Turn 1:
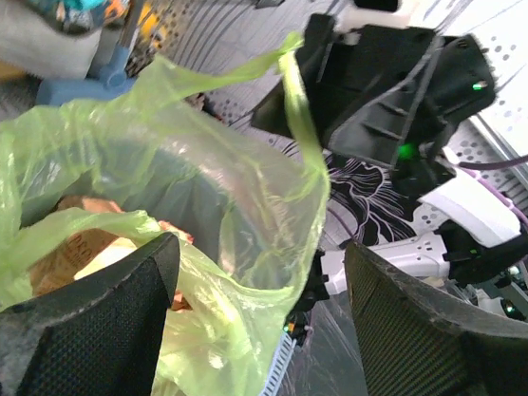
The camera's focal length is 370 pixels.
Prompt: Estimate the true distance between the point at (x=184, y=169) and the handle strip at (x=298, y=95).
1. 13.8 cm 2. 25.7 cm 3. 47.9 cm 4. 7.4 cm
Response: 1.

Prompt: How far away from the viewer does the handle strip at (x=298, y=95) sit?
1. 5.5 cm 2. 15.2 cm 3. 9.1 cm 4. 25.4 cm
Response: 4.

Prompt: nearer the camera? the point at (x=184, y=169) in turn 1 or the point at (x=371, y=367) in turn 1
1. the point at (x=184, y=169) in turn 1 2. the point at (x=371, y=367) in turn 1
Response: 2.

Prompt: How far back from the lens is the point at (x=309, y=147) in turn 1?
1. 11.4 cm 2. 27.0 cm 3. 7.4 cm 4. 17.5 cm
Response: 2.

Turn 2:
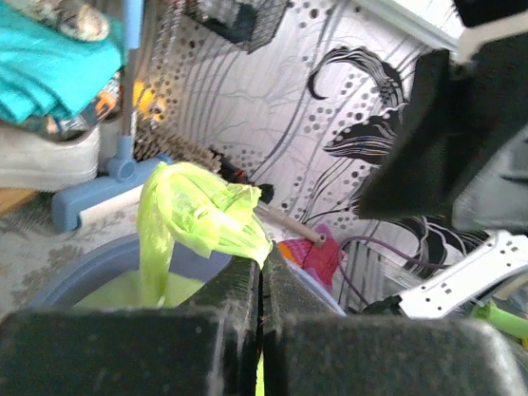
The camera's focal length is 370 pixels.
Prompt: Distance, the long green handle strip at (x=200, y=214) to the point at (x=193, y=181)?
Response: 1.6 cm

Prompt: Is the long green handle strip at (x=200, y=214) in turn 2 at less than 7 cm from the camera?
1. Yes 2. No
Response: 2.

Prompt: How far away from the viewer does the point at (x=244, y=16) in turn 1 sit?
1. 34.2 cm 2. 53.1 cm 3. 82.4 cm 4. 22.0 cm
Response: 3.

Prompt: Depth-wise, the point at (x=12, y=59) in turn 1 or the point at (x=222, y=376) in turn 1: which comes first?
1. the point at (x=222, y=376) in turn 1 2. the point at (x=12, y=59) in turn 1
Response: 1.

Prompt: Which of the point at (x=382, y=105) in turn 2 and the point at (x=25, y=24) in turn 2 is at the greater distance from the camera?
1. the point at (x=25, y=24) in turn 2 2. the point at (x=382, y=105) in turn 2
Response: 2.

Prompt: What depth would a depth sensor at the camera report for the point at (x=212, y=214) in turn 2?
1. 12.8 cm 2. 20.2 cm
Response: 1.

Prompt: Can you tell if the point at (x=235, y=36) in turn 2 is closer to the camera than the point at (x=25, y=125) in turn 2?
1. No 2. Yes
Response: 1.

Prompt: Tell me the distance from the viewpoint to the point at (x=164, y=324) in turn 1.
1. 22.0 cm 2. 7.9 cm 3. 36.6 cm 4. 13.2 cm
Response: 4.

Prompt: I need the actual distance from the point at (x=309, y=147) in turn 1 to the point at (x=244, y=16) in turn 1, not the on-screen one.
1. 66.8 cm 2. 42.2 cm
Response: 1.

